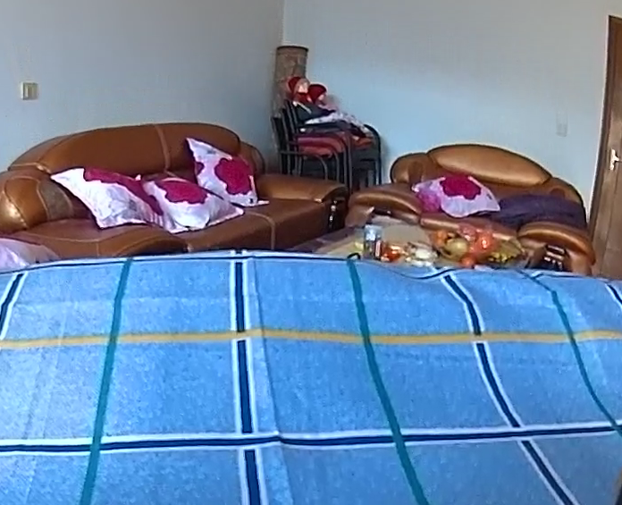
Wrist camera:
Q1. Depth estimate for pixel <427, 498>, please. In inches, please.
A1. About 9.1 in.

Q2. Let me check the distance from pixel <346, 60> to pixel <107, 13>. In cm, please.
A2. About 212.1 cm.

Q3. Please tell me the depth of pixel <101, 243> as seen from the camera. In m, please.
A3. About 1.872 m.

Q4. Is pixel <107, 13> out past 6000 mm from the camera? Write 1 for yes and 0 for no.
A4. 0

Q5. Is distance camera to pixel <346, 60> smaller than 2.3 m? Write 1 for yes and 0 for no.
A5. 0

